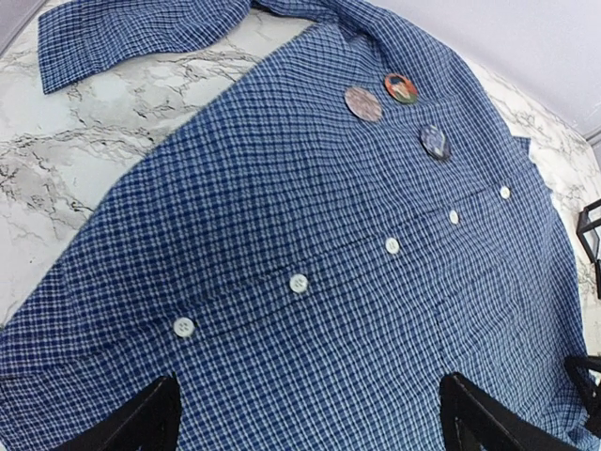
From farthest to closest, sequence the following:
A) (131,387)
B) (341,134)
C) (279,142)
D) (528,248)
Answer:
(528,248), (341,134), (279,142), (131,387)

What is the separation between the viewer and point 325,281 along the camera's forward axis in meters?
0.22

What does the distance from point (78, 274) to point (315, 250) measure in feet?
0.53

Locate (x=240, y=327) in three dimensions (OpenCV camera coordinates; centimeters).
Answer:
(-4.2, 6.0, 19.1)

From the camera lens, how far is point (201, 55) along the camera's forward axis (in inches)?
10.49

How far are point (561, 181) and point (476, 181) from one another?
28.0cm

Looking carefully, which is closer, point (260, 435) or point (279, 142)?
point (260, 435)

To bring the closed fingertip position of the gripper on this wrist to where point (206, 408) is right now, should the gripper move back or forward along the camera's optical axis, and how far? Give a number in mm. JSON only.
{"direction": "forward", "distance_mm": 74}

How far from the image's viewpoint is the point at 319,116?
254 millimetres

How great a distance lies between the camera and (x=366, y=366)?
0.21m

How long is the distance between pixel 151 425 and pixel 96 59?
30.7cm

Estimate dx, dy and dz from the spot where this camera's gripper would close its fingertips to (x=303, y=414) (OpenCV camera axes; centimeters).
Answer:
(-0.3, 6.5, 8.8)

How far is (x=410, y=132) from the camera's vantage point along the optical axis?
296 millimetres

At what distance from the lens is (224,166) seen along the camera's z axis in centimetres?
20.5

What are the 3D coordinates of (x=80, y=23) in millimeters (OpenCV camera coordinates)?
(-229, -210, 215)

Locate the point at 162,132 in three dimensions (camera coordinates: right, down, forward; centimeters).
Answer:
(-11.6, -8.1, 23.0)

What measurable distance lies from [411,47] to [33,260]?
41.1 centimetres

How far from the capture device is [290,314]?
0.20 metres

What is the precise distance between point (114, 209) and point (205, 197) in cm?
6.0

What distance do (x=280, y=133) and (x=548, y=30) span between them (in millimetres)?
543

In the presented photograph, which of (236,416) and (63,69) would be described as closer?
(236,416)

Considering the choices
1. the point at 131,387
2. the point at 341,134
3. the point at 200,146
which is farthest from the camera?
the point at 341,134

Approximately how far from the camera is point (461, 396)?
0.250 feet

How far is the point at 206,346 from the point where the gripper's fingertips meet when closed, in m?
0.11

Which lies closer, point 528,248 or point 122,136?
point 122,136

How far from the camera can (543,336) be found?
276mm

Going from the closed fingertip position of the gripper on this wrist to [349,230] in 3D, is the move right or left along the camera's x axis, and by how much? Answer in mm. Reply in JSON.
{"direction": "right", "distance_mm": 31}
